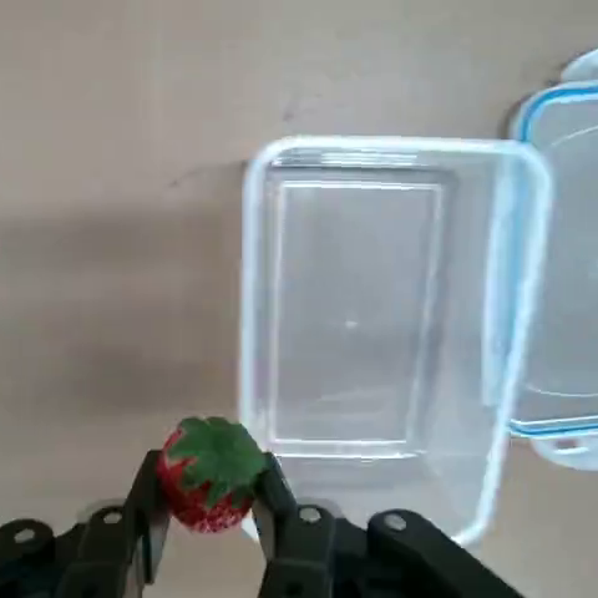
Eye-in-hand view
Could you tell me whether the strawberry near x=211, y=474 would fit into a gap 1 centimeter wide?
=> No.
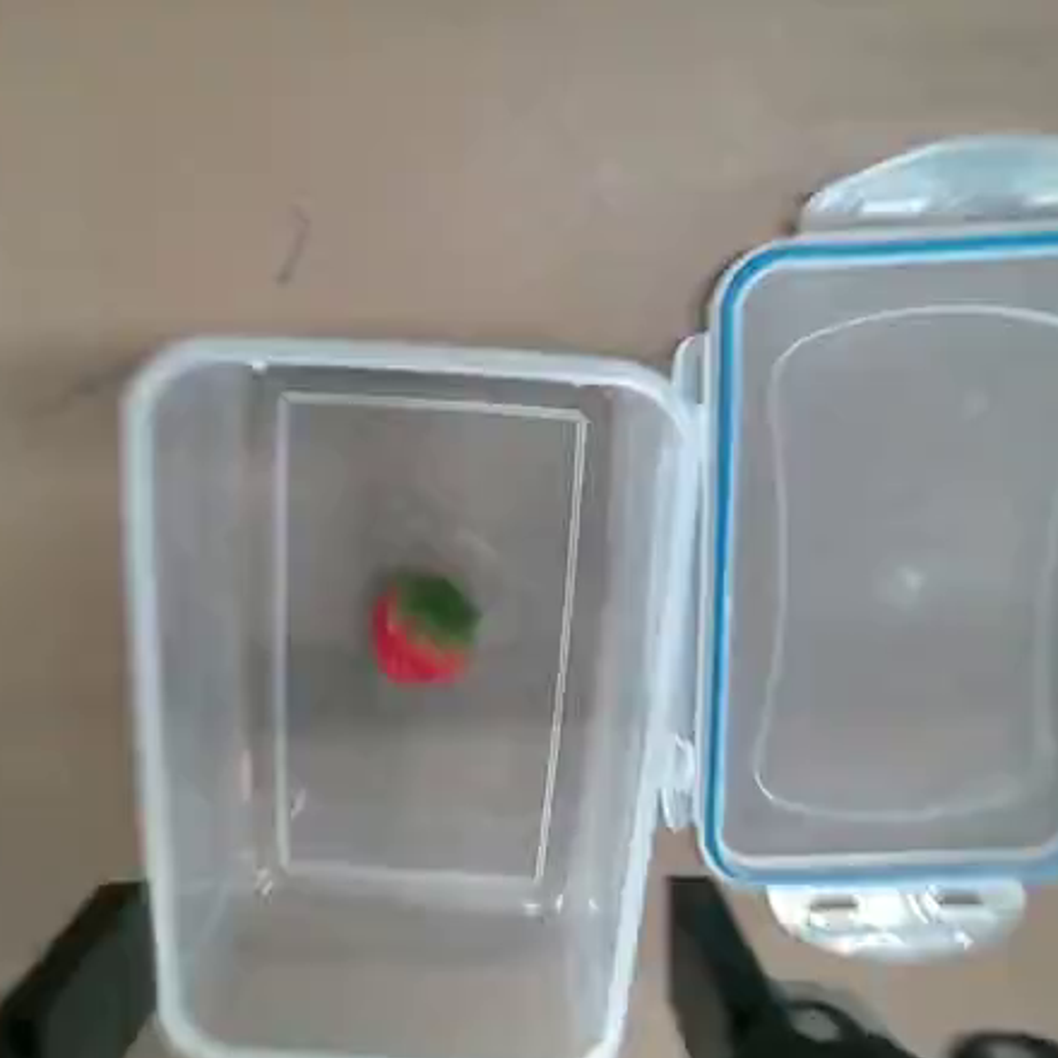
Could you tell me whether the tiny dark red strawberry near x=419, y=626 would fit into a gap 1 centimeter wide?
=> No.
